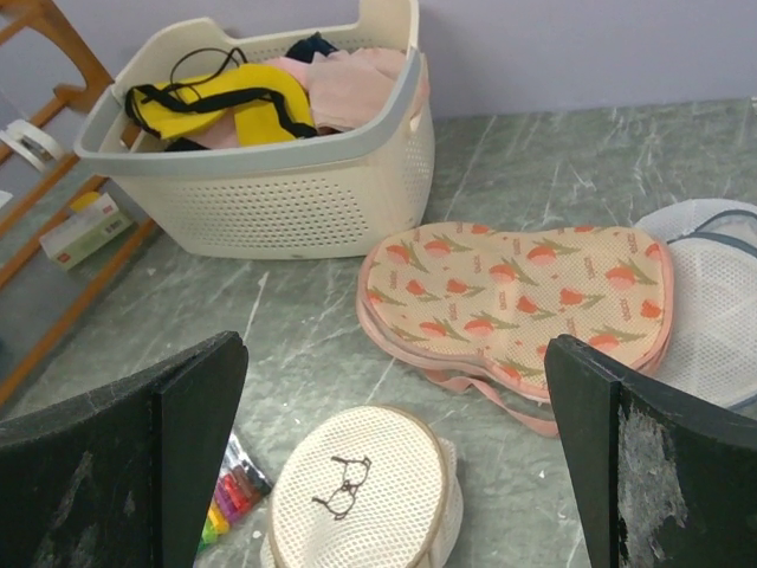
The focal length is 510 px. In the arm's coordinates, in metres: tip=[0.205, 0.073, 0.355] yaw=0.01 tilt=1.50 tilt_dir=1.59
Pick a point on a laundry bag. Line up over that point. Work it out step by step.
Laundry bag: at (472, 292)
Where the gripper would land: (494, 544)
Error right in the image: about 0.000 m
Error up in the image: about 0.241 m
Image right, in the arm's axes = (cos(yaw), sin(yaw)) = (cos(0.01), sin(0.01)) = (1.000, 0.010)
Image up, in the arm's axes = (-sin(yaw), cos(yaw)) = (-0.010, 1.000)
Move = error right * image right + error up * image up = 0.000 * (1.000, 0.010) + 0.241 * (-0.010, 1.000) = (-0.002, 0.241) m
New position = tip + move = (0.205, 0.073) + (-0.002, 0.241) = (0.203, 0.314) m
Distance to move = sqrt((-0.002)^2 + 0.241^2) = 0.241 m
Lined up already (within 0.02 m)? 0.241 >= 0.02, so no
